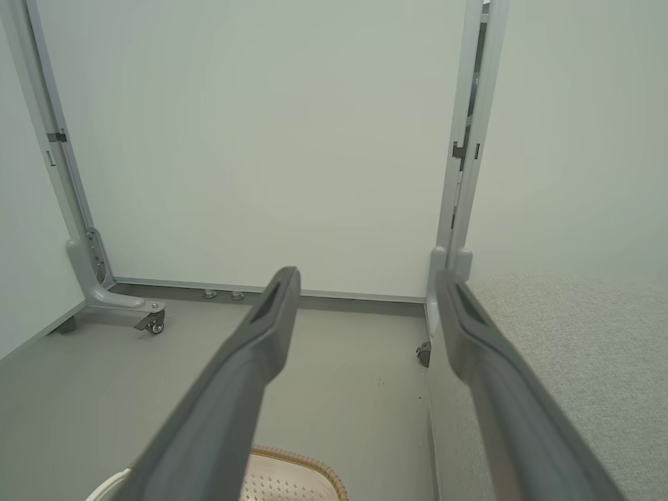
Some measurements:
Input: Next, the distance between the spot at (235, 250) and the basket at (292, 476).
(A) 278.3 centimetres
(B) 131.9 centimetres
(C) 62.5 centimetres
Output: (C)
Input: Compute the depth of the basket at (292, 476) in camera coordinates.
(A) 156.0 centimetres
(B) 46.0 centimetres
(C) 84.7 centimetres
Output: (B)
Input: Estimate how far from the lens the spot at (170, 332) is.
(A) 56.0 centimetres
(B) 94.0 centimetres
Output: (B)
